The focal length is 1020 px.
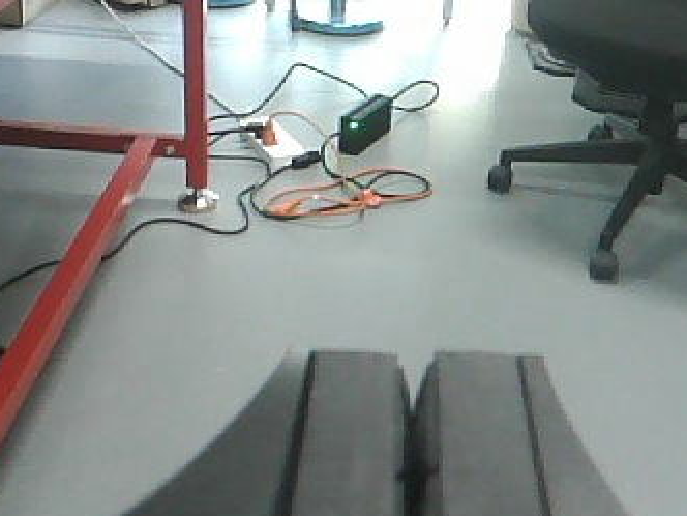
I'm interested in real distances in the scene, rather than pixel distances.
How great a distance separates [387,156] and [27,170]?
75.4 cm

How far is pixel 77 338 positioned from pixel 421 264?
614 mm

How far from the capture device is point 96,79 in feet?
8.302

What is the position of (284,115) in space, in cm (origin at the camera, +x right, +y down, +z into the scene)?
(-13.9, -33.7, 240.2)

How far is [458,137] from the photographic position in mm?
2376

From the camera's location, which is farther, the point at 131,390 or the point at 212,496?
the point at 131,390

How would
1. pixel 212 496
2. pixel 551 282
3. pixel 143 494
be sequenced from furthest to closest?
1. pixel 551 282
2. pixel 143 494
3. pixel 212 496

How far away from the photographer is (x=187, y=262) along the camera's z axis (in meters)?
1.807

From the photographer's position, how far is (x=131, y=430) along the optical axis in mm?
1419

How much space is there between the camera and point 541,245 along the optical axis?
194.3 centimetres

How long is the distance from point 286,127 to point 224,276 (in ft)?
2.172

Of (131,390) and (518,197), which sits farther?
(518,197)

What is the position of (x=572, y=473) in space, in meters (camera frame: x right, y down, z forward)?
(0.021, 0.020, 0.095)

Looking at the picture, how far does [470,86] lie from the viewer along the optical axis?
2.673m

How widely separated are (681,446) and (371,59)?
162.4 cm

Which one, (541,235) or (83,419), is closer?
(83,419)

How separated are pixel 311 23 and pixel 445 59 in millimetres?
409

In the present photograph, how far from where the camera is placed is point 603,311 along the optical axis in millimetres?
1758

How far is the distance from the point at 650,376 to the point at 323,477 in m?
1.595

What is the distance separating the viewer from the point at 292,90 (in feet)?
8.340

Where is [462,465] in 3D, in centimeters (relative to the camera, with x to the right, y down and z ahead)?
(1.1, 1.9, 9.5)

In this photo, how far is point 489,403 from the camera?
104 millimetres

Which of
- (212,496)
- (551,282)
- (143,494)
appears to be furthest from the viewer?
(551,282)
